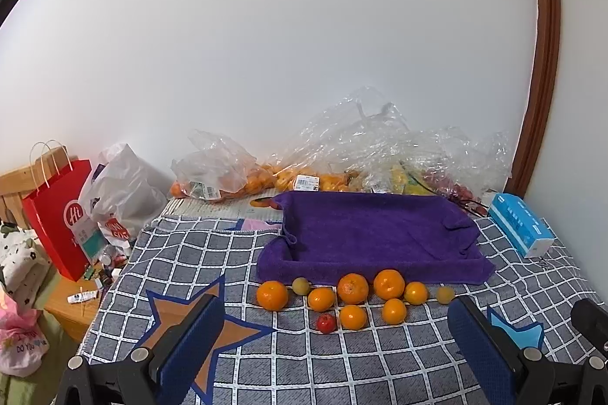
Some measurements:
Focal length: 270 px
Query: To make the big orange seen at (272, 294) bump the yellow-green fruit seen at (445, 294) by a sideways shove, should the shove go leftward or rightward, as the camera sees it?
Result: Rightward
Query: Which piece, left or right, would the yellow-green fruit seen at (445, 294) land in if the picture were sliced top to bottom at a point between the big orange seen at (272, 294) and the yellow-green fruit seen at (445, 294)?
Result: Right
